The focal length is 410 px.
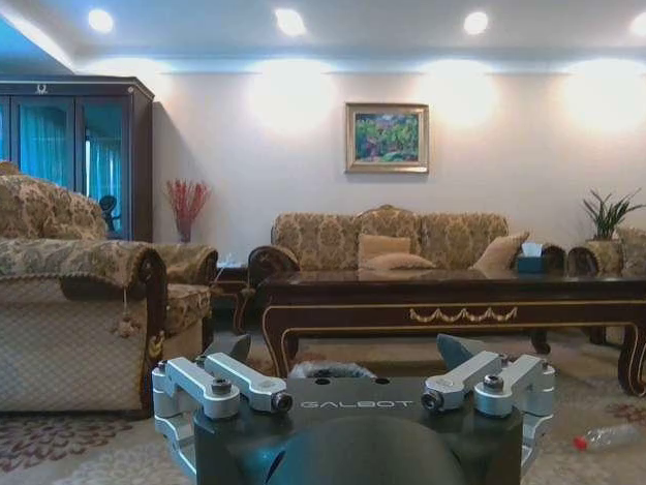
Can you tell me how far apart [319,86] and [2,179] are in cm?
283.7

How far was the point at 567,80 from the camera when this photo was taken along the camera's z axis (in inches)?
155.91

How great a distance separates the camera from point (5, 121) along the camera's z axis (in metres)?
3.38

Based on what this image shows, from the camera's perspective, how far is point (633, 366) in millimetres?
1725

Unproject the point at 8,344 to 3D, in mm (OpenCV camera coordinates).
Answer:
(-1170, 381, 1504)

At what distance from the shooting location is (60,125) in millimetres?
3426

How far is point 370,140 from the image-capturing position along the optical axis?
12.725 feet

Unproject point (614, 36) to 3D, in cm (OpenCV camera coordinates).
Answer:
(266.0, -187.8, 372.6)

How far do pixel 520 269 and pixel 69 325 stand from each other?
81.65 inches

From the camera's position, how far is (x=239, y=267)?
2981mm

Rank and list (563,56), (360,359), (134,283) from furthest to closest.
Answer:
1. (563,56)
2. (360,359)
3. (134,283)

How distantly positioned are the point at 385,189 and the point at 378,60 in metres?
1.24

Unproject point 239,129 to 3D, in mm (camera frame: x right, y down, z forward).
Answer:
(-779, -1057, 3851)

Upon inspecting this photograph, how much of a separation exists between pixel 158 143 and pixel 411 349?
2.92 meters

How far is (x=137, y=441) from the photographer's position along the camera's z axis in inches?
53.58

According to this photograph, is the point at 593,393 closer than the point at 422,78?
Yes

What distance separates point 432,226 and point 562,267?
1.06 m

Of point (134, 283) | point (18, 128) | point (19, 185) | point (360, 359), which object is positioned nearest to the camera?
point (134, 283)

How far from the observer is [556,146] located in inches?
154.58

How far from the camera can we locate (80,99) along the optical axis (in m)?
3.40

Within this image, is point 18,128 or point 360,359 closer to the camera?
point 360,359

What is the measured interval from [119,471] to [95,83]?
3.19 m
